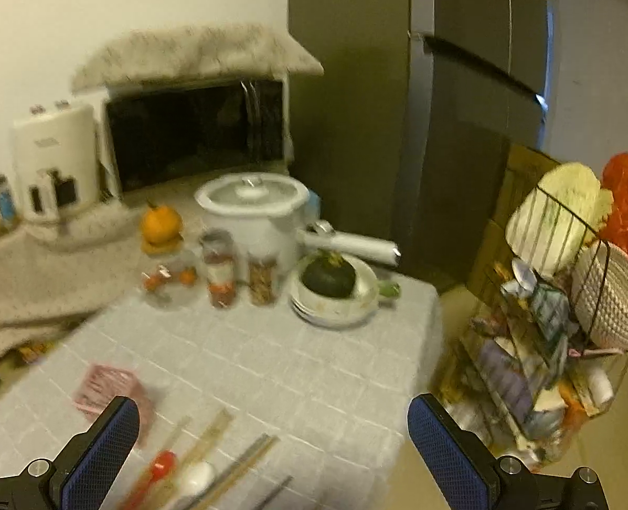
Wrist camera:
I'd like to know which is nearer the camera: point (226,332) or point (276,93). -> Point (226,332).
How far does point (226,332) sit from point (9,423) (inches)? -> 17.9 inches.
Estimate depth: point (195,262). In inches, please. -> 25.9 inches.
